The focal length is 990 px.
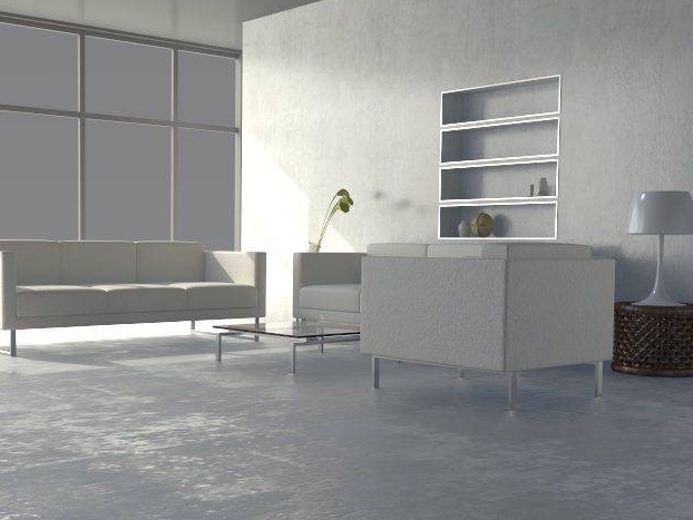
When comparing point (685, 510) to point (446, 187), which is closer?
point (685, 510)

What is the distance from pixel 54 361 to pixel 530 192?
3.12 meters

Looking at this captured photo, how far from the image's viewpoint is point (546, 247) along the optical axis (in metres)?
4.13

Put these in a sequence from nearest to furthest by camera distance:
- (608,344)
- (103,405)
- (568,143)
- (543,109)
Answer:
1. (103,405)
2. (608,344)
3. (568,143)
4. (543,109)

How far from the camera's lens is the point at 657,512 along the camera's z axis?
2446mm

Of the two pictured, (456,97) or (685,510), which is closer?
(685,510)

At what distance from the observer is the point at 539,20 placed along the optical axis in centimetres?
620

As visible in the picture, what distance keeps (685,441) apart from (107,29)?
261 inches

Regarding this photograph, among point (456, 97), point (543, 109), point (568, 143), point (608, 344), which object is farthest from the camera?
point (456, 97)

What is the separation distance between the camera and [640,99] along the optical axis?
571cm

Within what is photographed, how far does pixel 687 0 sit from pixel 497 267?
248 centimetres

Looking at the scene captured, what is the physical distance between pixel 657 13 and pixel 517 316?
256 cm

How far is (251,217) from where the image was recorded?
27.1 ft

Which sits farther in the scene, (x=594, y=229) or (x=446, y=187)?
(x=446, y=187)

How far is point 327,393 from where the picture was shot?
4.26 meters

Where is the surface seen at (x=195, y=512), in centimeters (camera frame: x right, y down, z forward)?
(-36, 60, 232)

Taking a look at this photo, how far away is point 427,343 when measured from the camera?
163 inches

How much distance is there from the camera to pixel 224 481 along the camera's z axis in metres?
2.64

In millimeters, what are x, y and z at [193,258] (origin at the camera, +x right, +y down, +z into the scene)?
(-1082, -8, 6924)

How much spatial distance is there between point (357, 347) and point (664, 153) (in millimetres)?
2098

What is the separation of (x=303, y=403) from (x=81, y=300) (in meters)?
2.19

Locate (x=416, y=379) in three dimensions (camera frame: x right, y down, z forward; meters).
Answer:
(0.33, 0.58, 4.79)

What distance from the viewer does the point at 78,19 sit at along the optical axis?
8178 mm
